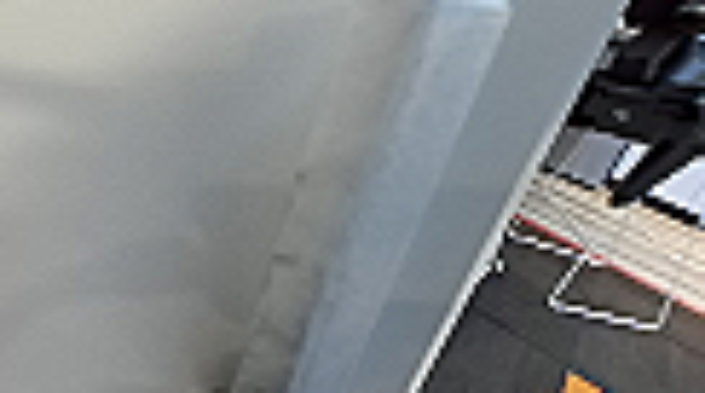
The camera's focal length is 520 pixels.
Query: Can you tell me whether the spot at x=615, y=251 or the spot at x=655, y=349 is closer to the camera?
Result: spot at x=655, y=349
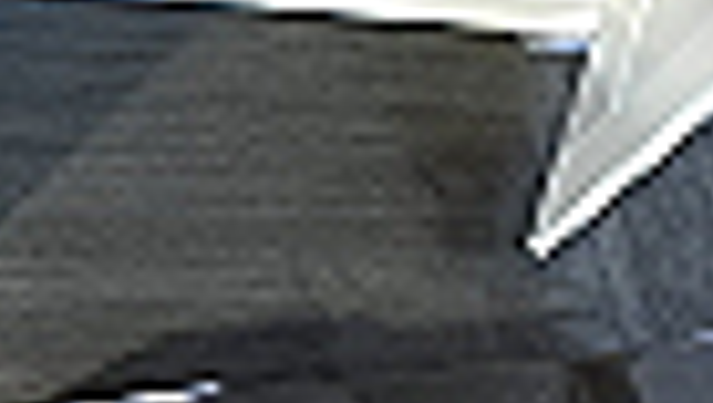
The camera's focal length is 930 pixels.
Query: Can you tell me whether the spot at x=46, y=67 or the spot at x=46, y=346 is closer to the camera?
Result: spot at x=46, y=346
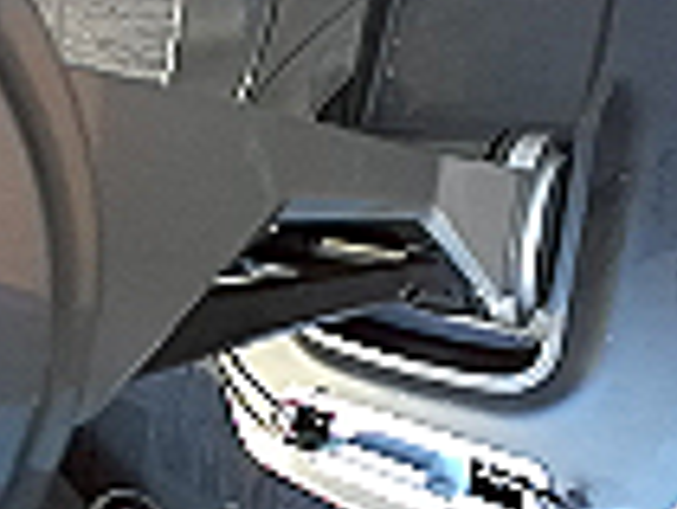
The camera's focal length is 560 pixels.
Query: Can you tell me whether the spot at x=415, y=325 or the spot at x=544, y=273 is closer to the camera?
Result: spot at x=544, y=273
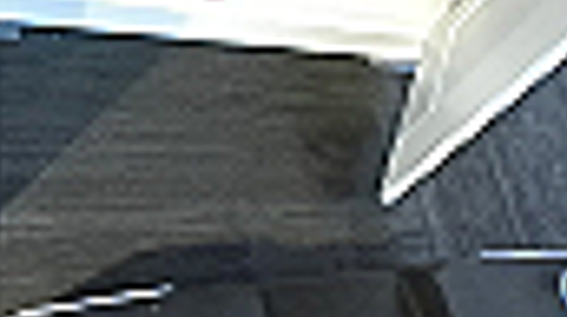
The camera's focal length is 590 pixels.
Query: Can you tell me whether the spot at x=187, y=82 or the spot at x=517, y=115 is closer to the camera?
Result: spot at x=187, y=82
